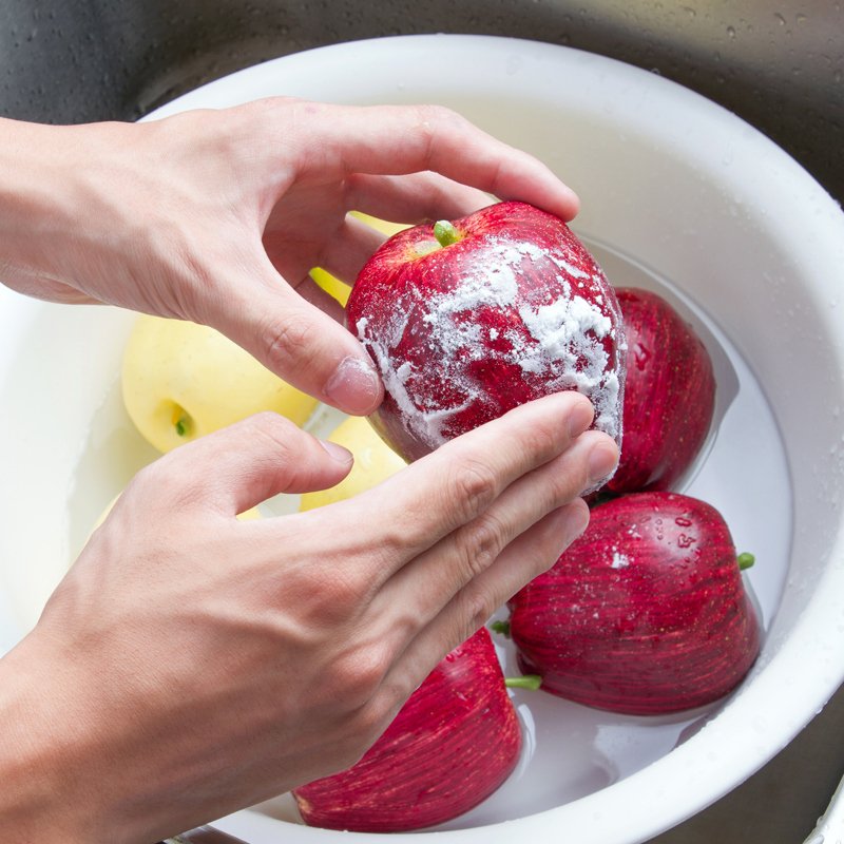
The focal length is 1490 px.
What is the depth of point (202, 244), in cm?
39.8
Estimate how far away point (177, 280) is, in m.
0.402
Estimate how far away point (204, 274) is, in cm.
39.5
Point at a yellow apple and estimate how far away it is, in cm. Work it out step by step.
Position in the image: (196, 383)
Opposite edges: (122, 368), (314, 406)
Apparent size = √((314 - 122)² + (406 - 368)²) = 196 px
Physical size ≈ 7.0 cm
Depth = focal length × physical size / apparent size = 1490 × 7.0 / 196 = 53.2 cm
